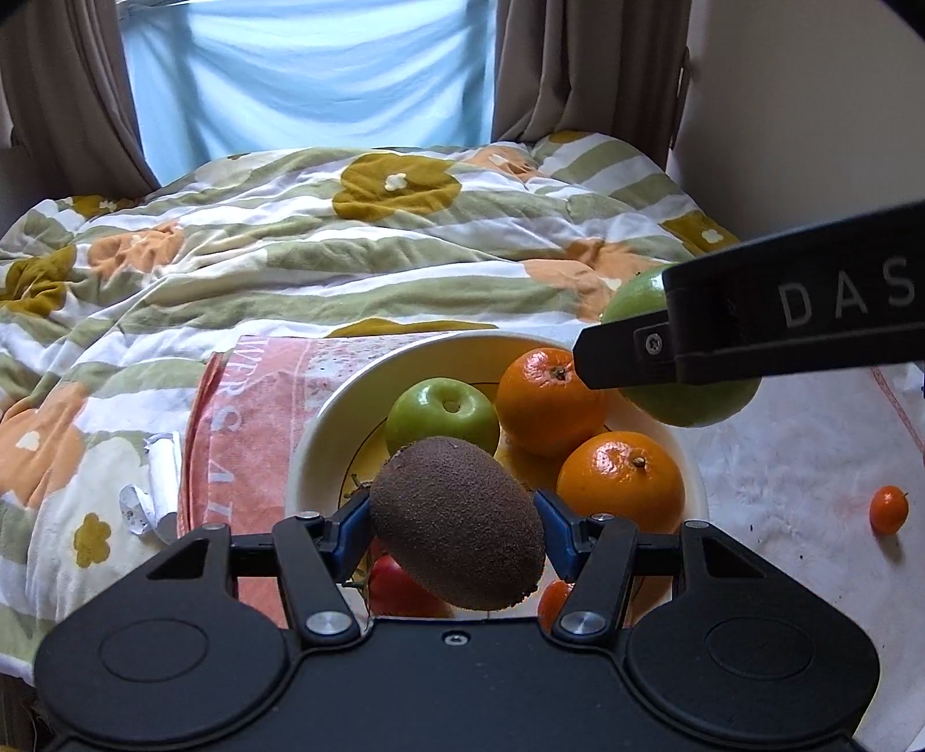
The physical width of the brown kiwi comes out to 60 mm.
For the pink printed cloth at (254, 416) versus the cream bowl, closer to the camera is the cream bowl.
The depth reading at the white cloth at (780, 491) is 223 mm.
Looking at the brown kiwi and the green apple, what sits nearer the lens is the brown kiwi.
